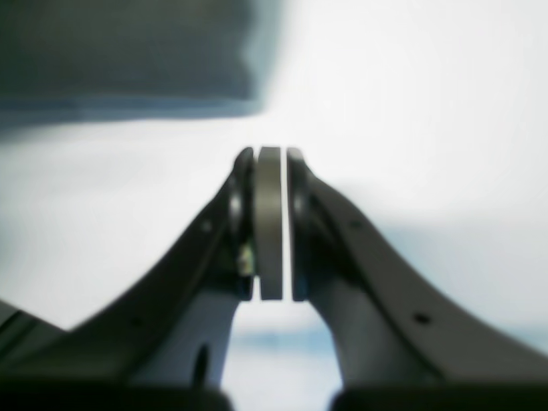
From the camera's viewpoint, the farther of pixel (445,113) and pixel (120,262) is pixel (120,262).
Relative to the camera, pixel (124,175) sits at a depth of 207 millimeters.
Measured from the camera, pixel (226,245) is 85 millimeters away.
